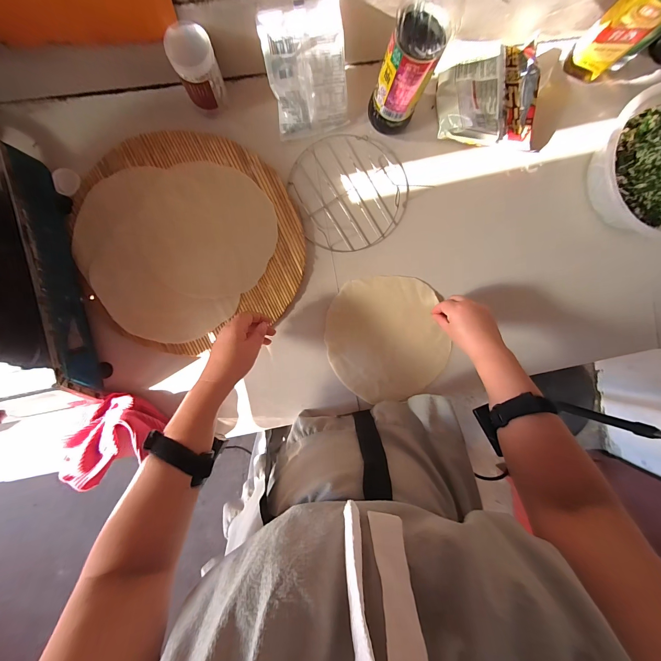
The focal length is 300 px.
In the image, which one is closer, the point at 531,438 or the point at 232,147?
the point at 531,438

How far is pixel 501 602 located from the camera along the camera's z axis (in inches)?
6.58

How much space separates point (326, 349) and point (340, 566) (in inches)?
13.81

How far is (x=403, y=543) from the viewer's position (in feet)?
0.676

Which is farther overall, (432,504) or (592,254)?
(592,254)

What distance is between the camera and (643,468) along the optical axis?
120.5cm

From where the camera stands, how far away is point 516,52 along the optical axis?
1.558ft

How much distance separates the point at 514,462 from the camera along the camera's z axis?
347mm

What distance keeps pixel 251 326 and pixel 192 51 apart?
359mm

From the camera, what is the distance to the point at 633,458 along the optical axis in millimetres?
1249

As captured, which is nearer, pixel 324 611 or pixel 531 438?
pixel 324 611

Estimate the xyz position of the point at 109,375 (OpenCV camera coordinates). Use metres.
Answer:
(-0.371, 0.076, 0.499)

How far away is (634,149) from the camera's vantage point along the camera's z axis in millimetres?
497

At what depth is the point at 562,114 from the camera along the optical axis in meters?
0.537

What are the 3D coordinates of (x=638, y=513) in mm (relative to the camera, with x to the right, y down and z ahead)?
(1127, 668, 1088)

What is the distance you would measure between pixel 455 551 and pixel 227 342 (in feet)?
1.034

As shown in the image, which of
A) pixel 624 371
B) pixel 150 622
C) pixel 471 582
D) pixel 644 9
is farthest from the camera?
pixel 624 371

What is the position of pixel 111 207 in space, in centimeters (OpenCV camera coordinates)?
(-33.9, -18.9, 45.9)

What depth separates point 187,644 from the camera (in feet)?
0.605

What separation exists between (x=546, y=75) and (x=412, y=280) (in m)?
0.459

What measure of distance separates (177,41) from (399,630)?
0.609 metres

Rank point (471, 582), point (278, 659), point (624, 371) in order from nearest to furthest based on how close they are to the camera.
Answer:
point (278, 659), point (471, 582), point (624, 371)

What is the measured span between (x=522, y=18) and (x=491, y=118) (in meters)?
0.158
